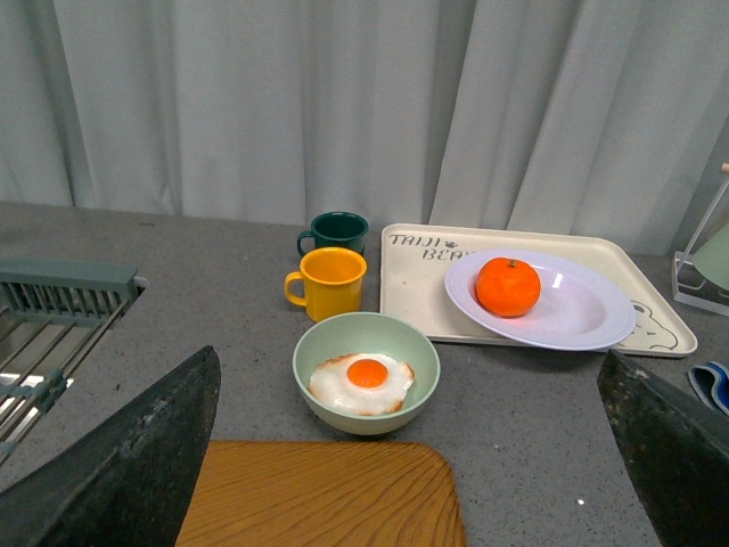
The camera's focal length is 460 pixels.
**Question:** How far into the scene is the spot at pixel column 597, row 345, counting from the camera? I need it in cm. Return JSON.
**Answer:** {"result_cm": 48.4}

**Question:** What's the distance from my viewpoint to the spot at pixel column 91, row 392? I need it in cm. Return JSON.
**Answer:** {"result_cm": 43.9}

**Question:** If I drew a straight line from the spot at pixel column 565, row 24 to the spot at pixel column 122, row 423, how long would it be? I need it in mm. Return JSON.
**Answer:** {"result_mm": 676}

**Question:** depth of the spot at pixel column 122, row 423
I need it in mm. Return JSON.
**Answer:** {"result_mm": 72}

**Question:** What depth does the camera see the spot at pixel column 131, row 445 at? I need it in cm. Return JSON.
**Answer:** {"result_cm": 6.8}

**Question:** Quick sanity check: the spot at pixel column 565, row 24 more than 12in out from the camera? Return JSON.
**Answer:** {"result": true}

